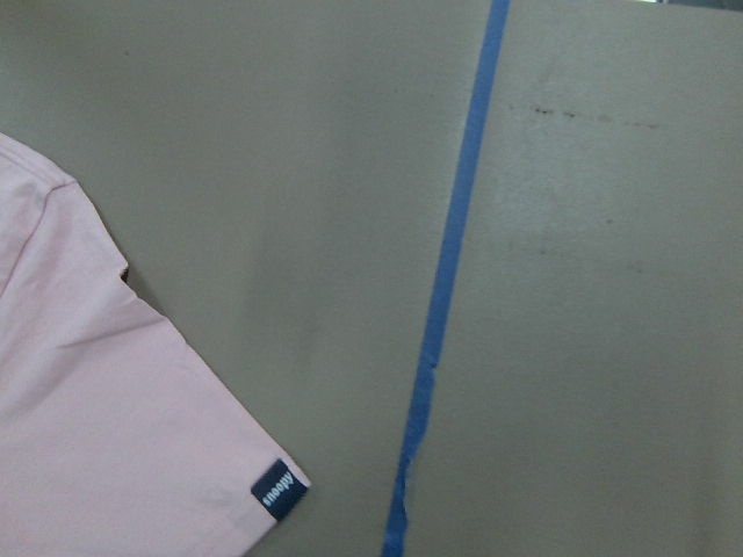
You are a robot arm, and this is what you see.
Would you mind estimating how wide the tag at <276, 490> is? No need to be exact.
=> 2 cm.
